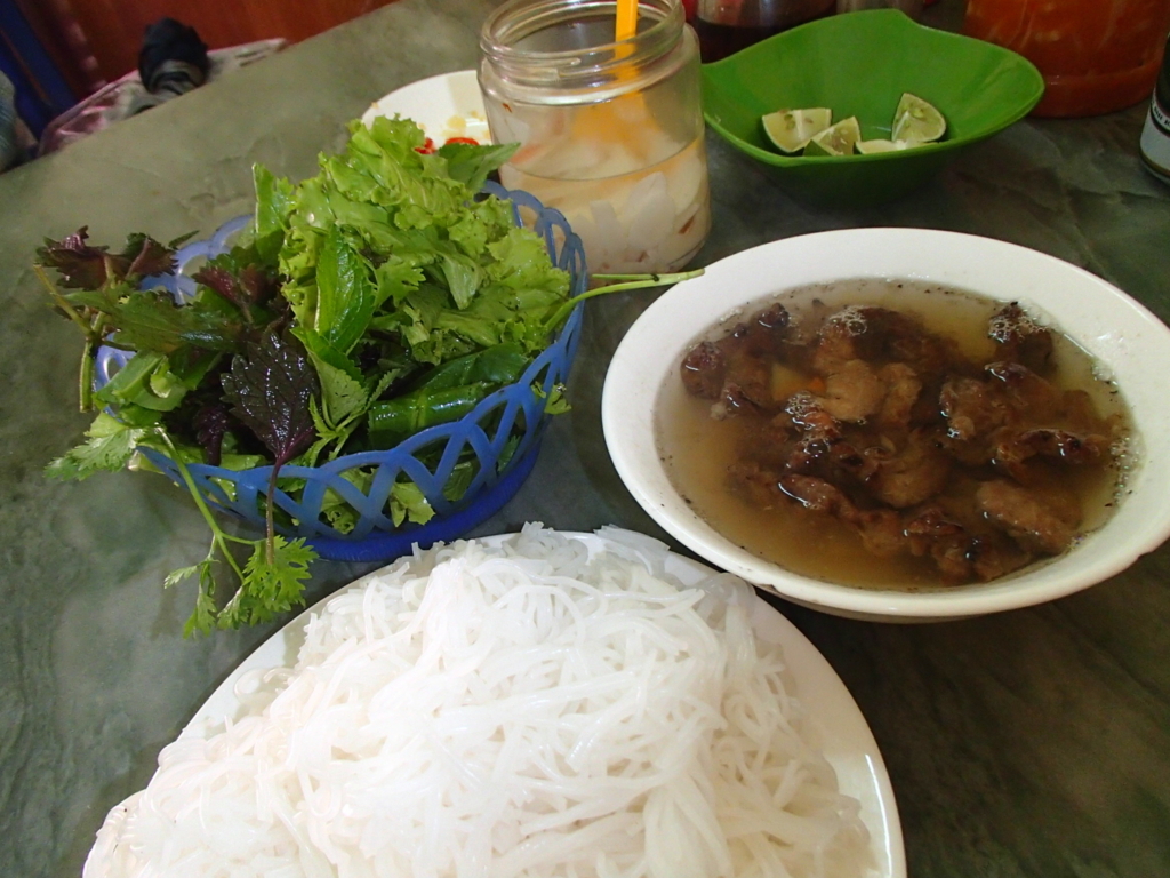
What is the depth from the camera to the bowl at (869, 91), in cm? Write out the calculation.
Edge pixels: (750, 159), (1017, 53)
Real size across the view ≈ 15.4 cm
Apparent size = √((1017 − 750)² + (159 − 53)²) = 287 px
Focal length ≈ 950 px
Depth = focal length × real size ÷ apparent size = 950 × 15.4 ÷ 287 = 51.0 cm
